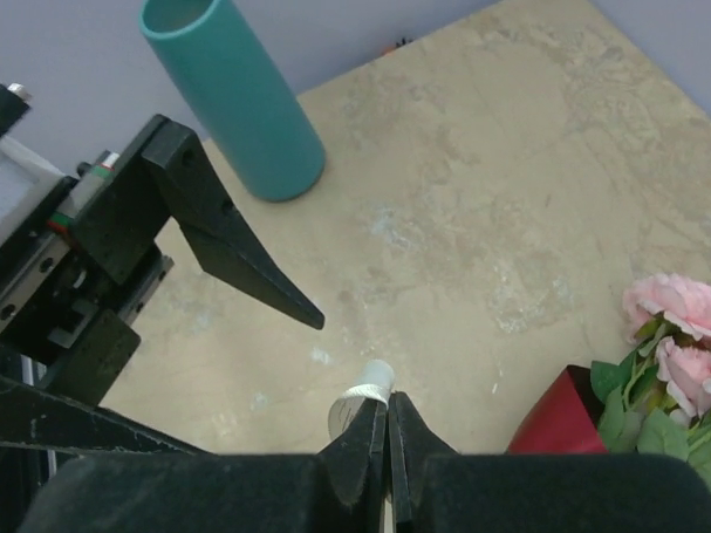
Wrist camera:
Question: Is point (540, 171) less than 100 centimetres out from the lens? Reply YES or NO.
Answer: YES.

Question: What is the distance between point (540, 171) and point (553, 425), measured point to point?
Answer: 27.5 centimetres.

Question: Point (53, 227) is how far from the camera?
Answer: 18.9 centimetres.

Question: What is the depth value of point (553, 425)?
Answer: 33.5 centimetres.

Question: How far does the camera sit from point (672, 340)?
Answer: 35.9 centimetres.

